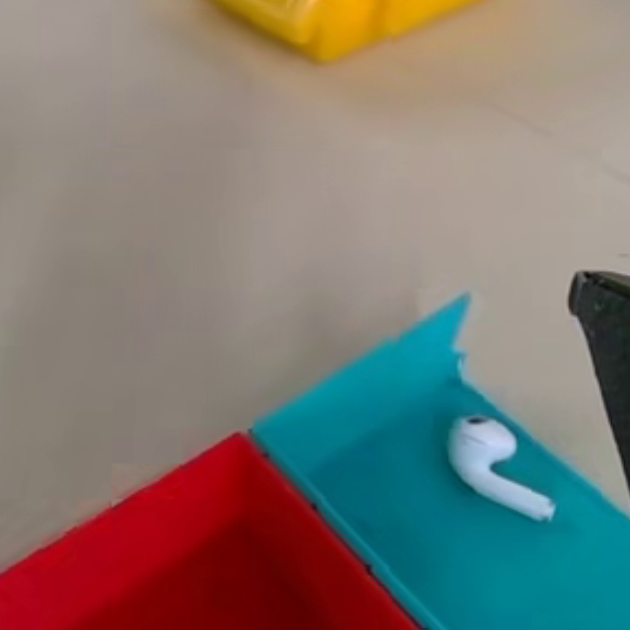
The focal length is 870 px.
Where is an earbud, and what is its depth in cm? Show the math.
Location: (482, 440)
Endpoints: (464, 419), (520, 513)
Span in the image = √((520 − 464)² + (513 − 419)²) = 109 px
Real span ≈ 2.7 cm
Distance from the camera = focal length × real span / span in the image = 870 × 2.7 / 109 = 21.6 cm
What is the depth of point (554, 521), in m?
0.22
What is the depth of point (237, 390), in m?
0.27
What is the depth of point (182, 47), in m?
0.45
